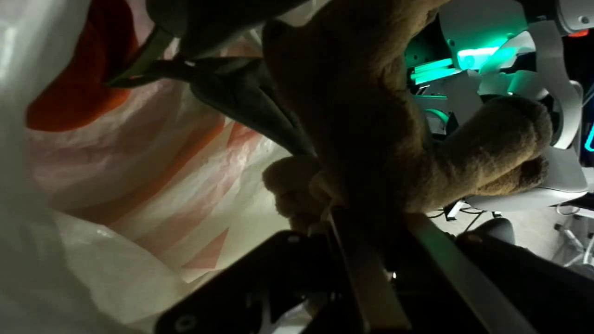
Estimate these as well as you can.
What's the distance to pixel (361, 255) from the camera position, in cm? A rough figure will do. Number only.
10
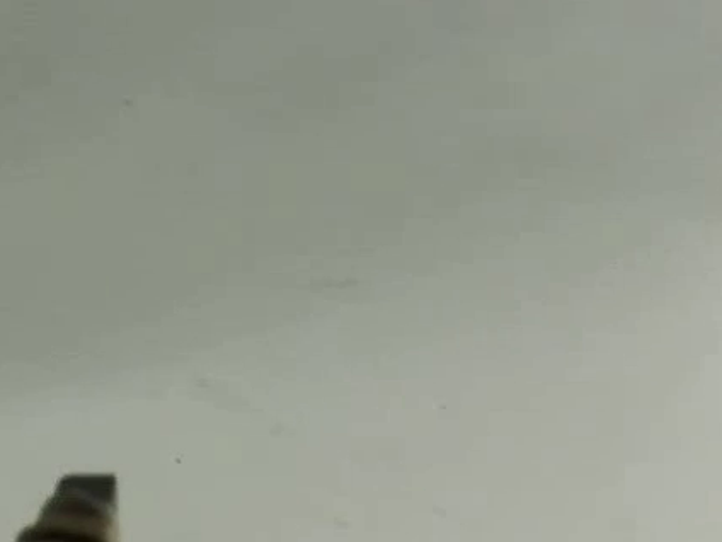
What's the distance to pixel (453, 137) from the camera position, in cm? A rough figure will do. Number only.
30
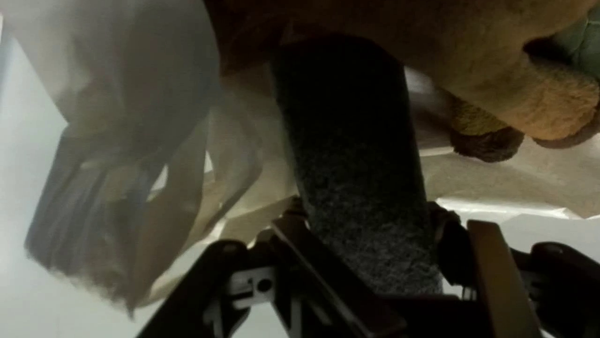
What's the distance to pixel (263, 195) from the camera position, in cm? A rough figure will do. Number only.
17
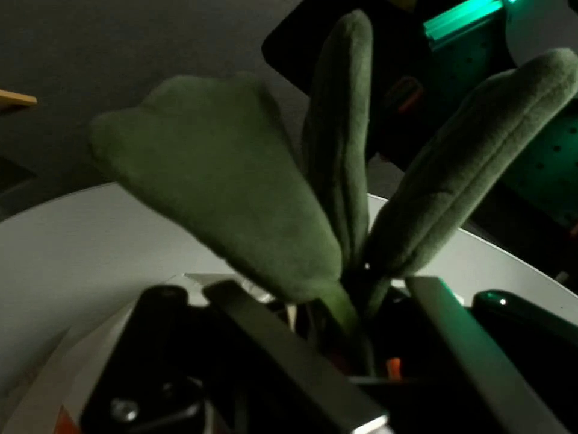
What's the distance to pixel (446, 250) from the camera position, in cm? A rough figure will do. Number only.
36
